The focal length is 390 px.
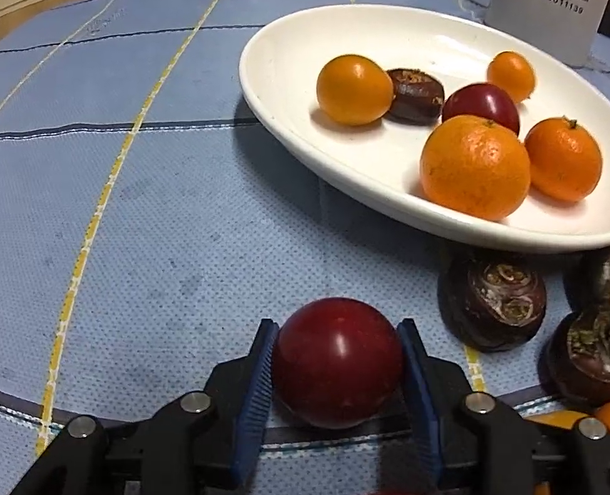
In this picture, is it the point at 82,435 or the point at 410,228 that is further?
the point at 410,228

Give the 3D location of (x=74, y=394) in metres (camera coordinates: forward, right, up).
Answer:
(0.114, -0.084, -0.053)

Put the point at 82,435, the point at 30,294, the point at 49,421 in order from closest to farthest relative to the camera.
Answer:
the point at 82,435 → the point at 49,421 → the point at 30,294

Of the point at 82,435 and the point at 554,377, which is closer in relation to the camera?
the point at 82,435

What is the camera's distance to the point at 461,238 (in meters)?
0.13

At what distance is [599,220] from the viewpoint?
15.4 centimetres

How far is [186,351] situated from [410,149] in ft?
0.46

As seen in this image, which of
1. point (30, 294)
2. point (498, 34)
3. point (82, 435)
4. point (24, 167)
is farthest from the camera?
point (498, 34)

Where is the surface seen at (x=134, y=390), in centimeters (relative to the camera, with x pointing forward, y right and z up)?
(11.8, -5.9, -4.9)

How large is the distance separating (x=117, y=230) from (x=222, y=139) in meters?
0.08

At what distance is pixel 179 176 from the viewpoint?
0.596 feet

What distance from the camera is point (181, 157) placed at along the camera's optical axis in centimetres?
19.1

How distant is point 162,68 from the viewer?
0.842 feet

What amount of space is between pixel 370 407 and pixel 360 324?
0.02m

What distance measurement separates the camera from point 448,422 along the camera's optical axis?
0.07 metres

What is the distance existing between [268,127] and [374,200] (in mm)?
51

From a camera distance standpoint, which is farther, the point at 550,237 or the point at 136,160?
the point at 136,160

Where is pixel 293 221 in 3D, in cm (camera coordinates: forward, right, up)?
(16.5, -0.5, 1.1)

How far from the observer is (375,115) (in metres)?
0.18

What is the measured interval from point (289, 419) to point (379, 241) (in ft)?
0.27

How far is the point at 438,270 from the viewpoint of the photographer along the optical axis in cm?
15.2

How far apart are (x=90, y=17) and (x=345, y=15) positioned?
32.9 centimetres

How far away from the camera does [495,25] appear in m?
0.36
